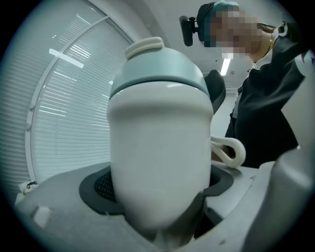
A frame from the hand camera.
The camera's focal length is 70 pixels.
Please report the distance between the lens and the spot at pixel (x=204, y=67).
That's 190 cm.

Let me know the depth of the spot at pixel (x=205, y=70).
Approximately 203 cm.

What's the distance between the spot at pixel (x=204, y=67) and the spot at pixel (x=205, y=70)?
Straight line: 17 cm.

